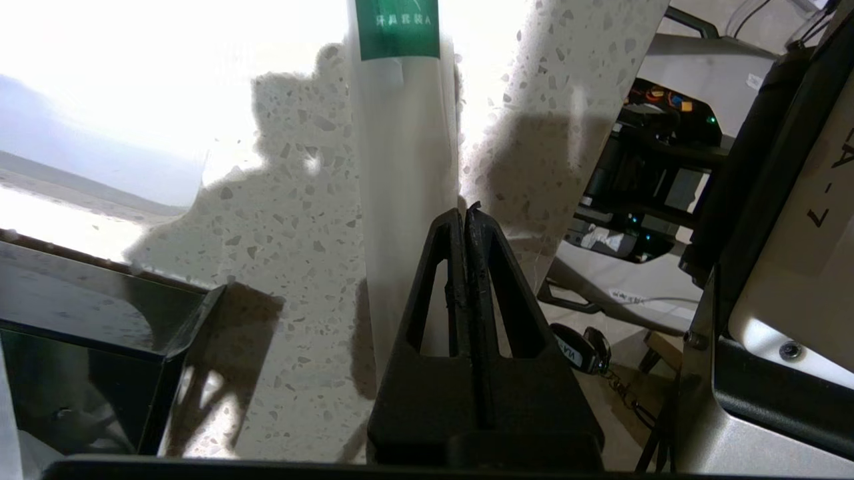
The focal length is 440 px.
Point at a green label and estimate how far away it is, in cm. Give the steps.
Position in the image: (399, 32)
Edge pixels: (358, 30), (438, 28)
Apparent span = √((438 − 358)² + (30 − 28)²) = 80 px
Actual span ≈ 2.3 cm
Distance = focal length × actual span ÷ apparent span = 440 × 2.3 ÷ 80 = 12.6 cm
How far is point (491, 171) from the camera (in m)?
0.153
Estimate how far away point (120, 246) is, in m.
0.143
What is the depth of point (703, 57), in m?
0.771
